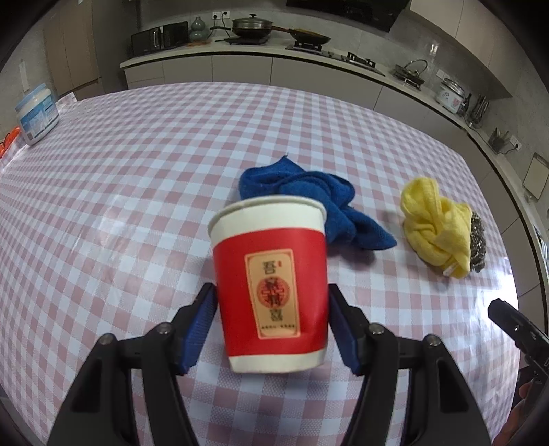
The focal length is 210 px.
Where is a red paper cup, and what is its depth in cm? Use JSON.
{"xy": [267, 242], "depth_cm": 8.7}
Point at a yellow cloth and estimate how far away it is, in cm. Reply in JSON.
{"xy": [437, 225], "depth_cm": 14.2}
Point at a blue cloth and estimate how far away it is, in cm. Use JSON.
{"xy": [347, 225], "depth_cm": 13.8}
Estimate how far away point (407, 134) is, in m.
0.320
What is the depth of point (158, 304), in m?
0.129
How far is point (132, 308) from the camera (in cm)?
12.4
